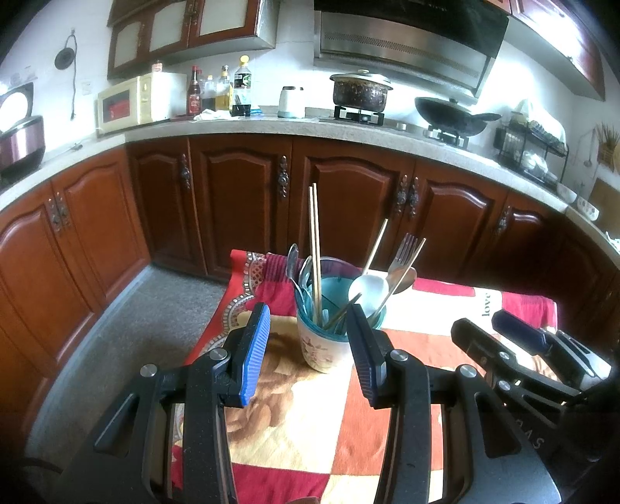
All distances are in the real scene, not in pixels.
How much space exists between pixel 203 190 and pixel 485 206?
1.076 meters

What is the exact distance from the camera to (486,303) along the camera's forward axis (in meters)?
0.408

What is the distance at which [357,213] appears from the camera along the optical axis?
31.70 inches

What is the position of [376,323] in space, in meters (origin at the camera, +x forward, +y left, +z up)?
(0.277, -0.087, -0.086)

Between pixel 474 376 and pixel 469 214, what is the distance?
85.8 cm

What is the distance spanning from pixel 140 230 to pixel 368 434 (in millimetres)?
1284

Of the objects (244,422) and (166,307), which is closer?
(244,422)

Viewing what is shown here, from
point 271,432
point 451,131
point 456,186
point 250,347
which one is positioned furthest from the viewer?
point 451,131

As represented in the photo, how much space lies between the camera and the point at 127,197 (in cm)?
88.1

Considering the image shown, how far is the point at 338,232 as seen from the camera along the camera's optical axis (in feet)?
2.823

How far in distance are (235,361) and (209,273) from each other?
44.24 inches

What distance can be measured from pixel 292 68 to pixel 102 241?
126.5 cm

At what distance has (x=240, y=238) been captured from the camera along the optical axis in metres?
0.958

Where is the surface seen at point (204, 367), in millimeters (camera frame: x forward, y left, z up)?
(71, 36, -40)

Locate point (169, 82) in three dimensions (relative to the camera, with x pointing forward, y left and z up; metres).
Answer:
(0.865, 0.728, 0.908)

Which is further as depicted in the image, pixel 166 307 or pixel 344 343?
pixel 166 307

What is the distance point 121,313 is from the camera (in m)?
0.926

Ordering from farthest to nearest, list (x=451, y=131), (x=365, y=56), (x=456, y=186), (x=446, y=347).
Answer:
(x=365, y=56), (x=451, y=131), (x=456, y=186), (x=446, y=347)

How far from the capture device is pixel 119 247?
897 mm

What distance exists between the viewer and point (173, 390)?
0.211 ft

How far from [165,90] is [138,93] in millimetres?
152

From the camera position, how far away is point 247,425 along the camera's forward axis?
25.2cm

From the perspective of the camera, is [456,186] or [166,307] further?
[166,307]
